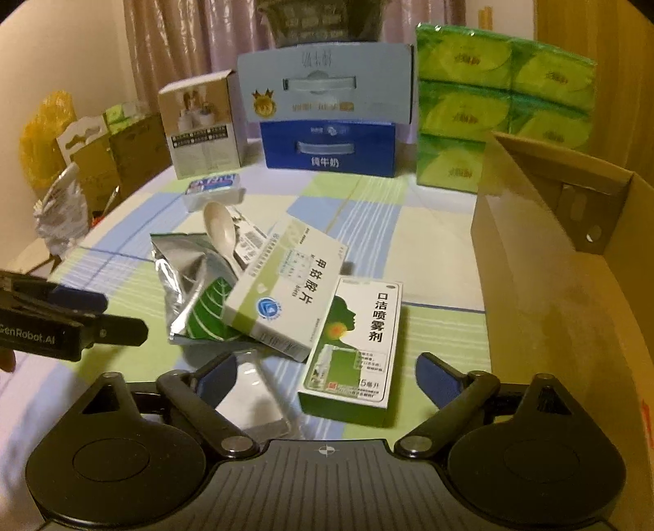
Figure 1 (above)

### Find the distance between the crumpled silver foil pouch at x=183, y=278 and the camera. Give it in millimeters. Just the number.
262

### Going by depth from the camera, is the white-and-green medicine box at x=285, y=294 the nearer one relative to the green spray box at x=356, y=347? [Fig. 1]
Nope

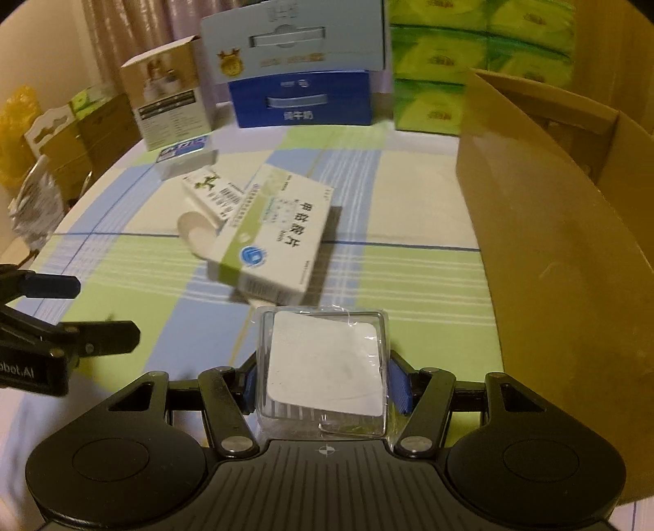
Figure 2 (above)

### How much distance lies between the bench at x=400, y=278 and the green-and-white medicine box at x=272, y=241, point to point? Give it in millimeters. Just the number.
102

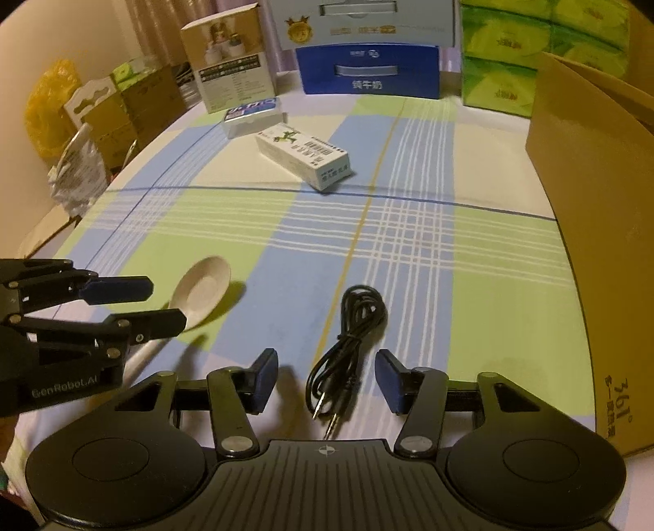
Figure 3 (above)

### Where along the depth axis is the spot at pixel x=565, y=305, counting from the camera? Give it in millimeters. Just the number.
170

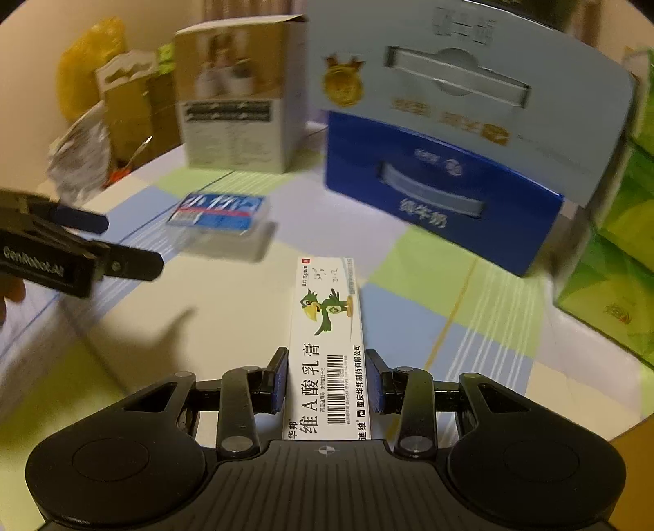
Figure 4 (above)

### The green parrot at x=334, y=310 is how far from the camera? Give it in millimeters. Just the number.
156

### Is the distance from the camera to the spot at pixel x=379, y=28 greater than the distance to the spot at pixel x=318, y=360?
Yep

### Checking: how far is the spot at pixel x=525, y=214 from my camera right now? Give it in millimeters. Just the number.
213

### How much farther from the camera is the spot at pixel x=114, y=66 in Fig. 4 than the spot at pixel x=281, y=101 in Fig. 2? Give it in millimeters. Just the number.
378

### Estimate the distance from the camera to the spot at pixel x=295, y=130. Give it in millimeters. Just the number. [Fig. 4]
345

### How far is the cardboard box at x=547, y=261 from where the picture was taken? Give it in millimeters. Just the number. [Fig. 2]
121

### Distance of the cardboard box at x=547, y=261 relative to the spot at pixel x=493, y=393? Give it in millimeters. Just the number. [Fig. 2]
88

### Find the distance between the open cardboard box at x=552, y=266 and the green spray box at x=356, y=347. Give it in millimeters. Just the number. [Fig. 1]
133

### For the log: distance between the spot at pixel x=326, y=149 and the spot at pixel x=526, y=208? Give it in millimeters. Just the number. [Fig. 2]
297

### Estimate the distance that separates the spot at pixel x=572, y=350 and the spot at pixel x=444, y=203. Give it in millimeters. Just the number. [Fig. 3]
162

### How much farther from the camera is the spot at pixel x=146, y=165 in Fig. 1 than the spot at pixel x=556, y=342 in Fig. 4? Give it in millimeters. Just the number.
912

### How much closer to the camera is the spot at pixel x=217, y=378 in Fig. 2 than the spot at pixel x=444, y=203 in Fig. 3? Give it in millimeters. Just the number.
157

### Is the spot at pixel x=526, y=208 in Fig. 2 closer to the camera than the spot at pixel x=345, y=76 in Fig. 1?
Yep

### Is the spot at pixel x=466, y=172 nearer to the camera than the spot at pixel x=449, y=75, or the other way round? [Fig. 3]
spot at pixel x=466, y=172

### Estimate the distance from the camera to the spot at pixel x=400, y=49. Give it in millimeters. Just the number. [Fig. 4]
186

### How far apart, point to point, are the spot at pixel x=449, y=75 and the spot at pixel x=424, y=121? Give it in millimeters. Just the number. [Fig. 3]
233

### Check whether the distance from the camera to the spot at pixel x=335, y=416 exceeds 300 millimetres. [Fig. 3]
Nope

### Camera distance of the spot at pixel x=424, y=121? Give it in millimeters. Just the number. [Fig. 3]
347

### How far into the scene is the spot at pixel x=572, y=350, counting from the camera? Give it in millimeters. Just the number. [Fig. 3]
149

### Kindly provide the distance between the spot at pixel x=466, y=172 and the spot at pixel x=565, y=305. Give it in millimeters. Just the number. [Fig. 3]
165

